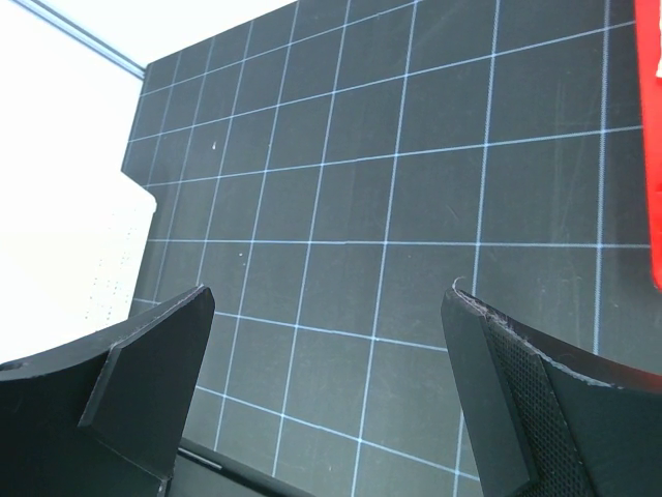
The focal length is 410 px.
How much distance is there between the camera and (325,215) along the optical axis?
525mm

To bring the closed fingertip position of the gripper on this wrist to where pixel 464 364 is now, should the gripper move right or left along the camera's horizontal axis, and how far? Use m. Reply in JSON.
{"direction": "right", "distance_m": 0.044}

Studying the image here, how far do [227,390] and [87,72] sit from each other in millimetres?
737

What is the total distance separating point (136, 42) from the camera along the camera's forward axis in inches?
33.36

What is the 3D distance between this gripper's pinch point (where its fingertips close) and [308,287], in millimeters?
366

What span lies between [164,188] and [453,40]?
544 mm

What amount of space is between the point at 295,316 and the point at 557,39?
0.422 meters

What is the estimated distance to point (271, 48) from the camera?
2.192 feet

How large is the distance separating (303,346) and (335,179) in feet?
0.707

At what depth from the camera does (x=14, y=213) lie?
68.3 cm

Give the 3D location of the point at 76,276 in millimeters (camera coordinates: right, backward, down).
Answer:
(-496, -776, 56)

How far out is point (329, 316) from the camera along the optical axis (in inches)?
19.16

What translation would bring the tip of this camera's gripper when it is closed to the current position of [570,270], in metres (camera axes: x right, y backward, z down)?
(0.215, -0.209, 0.002)

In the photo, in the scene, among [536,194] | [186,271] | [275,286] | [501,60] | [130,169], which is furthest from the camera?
[130,169]

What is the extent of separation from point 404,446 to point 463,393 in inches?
12.46

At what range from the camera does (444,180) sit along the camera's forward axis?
44.5 cm

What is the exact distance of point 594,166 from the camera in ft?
1.203

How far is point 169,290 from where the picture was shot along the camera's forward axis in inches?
26.31

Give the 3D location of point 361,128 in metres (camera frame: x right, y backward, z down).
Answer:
(0.037, -0.525, -0.154)

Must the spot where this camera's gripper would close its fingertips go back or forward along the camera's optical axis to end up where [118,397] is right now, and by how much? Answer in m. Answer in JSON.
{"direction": "back", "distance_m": 0.064}

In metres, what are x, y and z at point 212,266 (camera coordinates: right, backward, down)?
(-0.185, -0.623, 0.029)

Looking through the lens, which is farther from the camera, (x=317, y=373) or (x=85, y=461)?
(x=317, y=373)

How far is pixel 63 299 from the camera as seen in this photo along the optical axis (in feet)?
2.479

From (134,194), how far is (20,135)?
0.887 ft

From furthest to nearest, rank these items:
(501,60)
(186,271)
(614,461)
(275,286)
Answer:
(186,271) → (275,286) → (501,60) → (614,461)

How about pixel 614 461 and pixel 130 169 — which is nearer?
pixel 614 461

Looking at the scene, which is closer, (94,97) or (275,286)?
(275,286)
